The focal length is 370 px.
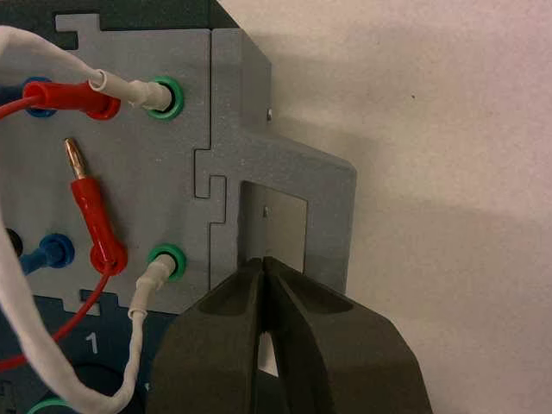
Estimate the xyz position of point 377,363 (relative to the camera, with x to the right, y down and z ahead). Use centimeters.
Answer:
(1.9, 3.0, 7.2)

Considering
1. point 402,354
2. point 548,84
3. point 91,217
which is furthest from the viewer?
point 548,84

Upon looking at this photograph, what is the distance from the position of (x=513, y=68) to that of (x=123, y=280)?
0.563 feet

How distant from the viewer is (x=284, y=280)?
112 millimetres

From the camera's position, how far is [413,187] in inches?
6.61

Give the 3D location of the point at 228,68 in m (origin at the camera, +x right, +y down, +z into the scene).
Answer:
(-0.015, -0.042, 0.109)

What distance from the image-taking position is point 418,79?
158mm

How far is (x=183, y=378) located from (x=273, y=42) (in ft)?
0.459

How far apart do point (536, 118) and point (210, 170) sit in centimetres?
13.2

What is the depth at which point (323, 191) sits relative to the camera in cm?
11.4

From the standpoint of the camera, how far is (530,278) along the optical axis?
170 millimetres

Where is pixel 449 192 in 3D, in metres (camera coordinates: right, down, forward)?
(0.074, -0.006, 0.166)

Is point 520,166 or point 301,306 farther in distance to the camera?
point 520,166

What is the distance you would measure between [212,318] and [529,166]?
5.74 inches

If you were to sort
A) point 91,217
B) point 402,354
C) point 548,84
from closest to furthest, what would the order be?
1. point 402,354
2. point 91,217
3. point 548,84

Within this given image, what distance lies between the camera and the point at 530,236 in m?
0.166

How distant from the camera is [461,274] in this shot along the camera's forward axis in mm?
173

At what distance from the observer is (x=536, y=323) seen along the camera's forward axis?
0.173 metres

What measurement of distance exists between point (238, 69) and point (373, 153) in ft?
0.265

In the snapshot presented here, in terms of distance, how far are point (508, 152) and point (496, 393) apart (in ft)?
0.373

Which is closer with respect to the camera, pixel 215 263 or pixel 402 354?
pixel 402 354

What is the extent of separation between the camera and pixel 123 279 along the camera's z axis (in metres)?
0.132
